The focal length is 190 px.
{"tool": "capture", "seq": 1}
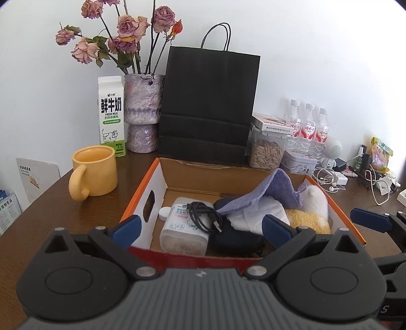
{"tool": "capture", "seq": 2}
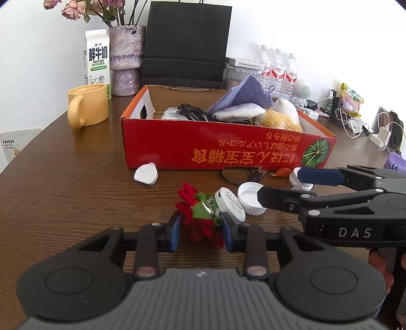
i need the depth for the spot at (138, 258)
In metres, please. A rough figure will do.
0.07
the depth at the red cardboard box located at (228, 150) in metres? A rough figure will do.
0.24
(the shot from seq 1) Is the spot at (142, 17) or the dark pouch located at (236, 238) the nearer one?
dark pouch located at (236, 238)
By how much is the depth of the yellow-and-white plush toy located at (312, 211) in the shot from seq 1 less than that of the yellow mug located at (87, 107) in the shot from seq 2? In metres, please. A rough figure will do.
0.07
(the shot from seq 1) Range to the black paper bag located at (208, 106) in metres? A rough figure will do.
0.50
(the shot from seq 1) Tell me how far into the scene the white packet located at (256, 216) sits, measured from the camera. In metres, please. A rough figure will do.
0.23
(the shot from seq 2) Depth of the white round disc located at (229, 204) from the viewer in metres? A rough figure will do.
0.16
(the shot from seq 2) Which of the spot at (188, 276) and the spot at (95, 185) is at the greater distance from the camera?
spot at (95, 185)
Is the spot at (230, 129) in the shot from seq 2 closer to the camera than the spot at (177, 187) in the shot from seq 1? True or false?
True
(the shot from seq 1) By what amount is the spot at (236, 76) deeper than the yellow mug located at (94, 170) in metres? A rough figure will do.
0.15
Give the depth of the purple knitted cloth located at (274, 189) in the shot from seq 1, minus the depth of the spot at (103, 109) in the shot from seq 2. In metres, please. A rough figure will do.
-0.11
